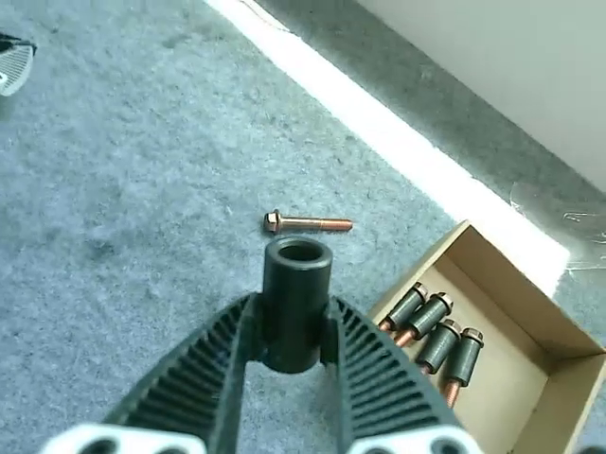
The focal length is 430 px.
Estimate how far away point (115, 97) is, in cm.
35.9
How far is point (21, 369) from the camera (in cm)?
26.0
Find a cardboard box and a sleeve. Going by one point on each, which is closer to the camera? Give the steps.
Cardboard box: pixel (531, 321), depth: about 36.1 cm
Sleeve: pixel (297, 293), depth: about 11.7 cm
Comparison: 11.7 < 36.1
Answer: sleeve
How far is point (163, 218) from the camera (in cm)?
32.5
